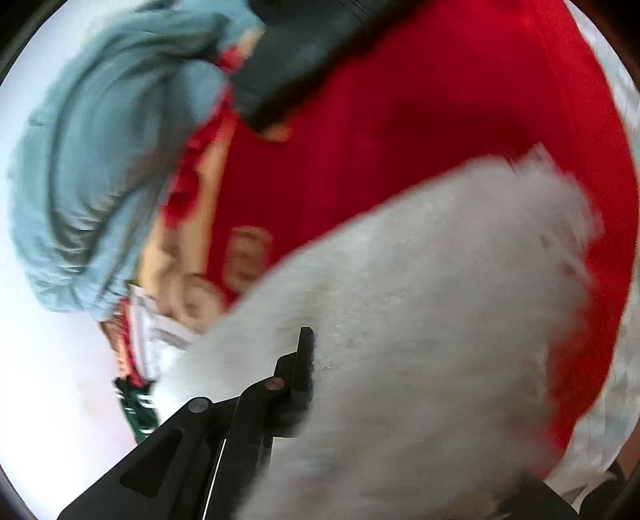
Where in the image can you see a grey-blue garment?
[100,160]

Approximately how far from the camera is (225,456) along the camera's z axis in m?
0.045

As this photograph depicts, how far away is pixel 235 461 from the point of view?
0.146ft
